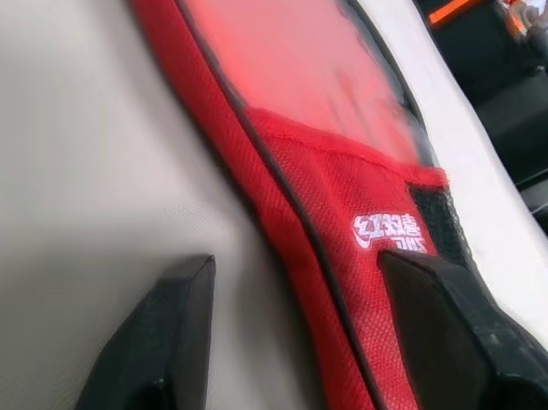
dist the surface at x=75, y=248 to the surface at x=285, y=57	0.12 metres
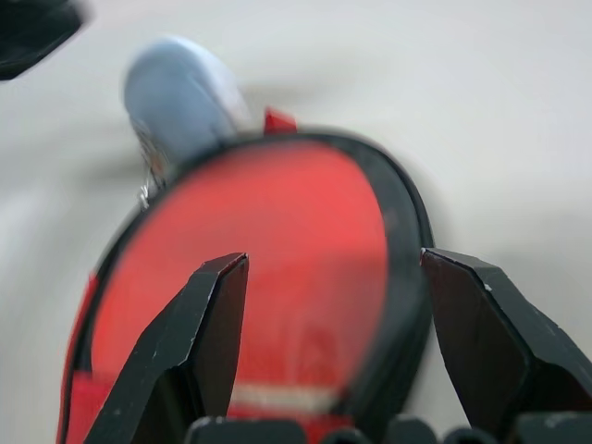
dist the surface at x=415, y=226 to the surface at x=158, y=329	0.11 metres
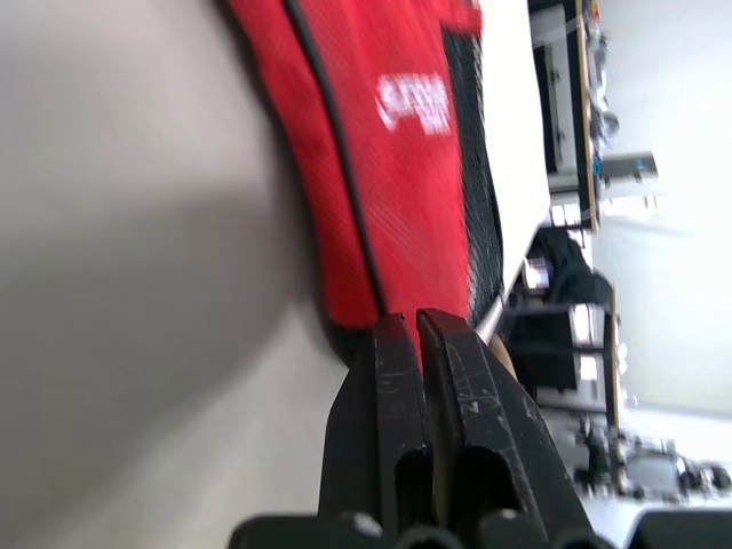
dist the surface at x=85, y=178 to the surface at x=514, y=436	0.07 metres
